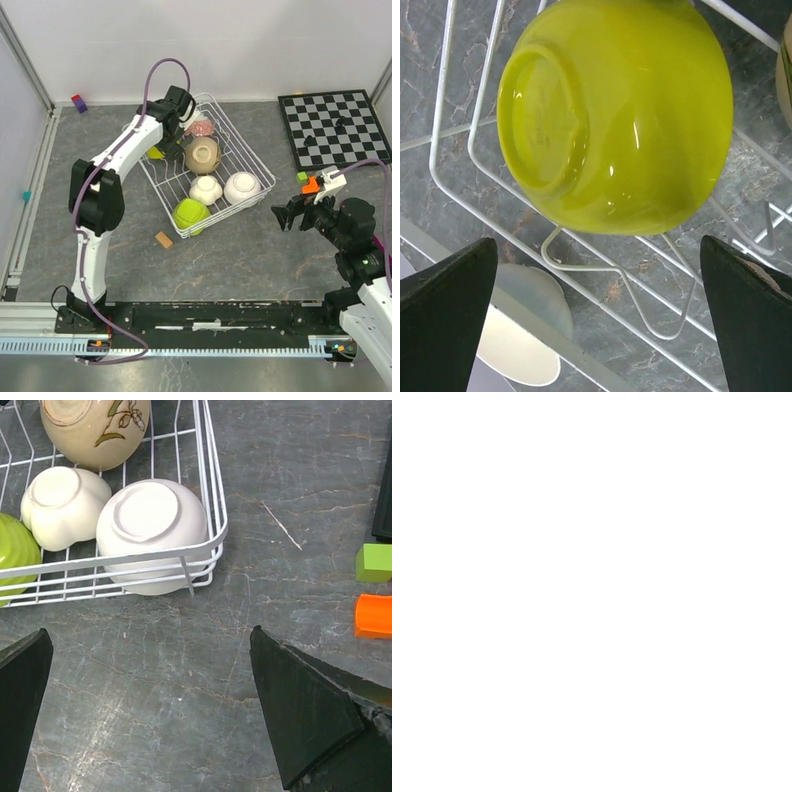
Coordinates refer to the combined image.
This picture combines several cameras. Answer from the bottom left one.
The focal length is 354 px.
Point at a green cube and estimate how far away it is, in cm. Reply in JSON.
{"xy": [376, 562], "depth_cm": 29.0}
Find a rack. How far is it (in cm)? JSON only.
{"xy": [54, 567], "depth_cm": 24.7}
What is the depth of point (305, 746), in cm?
9.5
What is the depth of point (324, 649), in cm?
29.5
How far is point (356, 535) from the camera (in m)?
0.33
